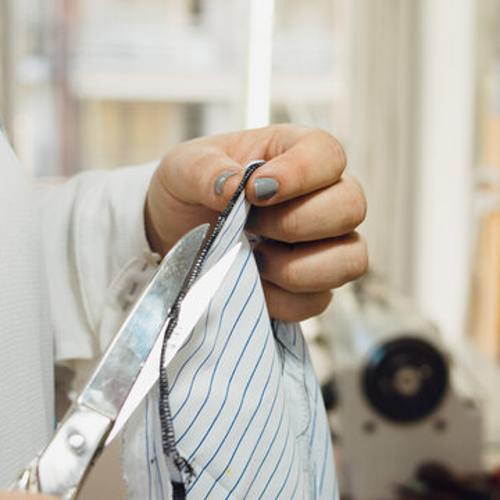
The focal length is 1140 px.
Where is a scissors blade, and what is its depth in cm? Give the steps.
Pixel: (178, 335)
Opposite edges: (106, 442), (236, 243)
Size in the image = √((236 - 106)² + (442 - 243)²) = 238 px
Physical size ≈ 11.5 cm
Distance = focal length · physical size / size in the image = 1140 · 11.5 / 238 = 55.1 cm
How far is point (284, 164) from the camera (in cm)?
56.2
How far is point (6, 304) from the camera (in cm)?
58.5
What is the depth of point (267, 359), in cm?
57.8
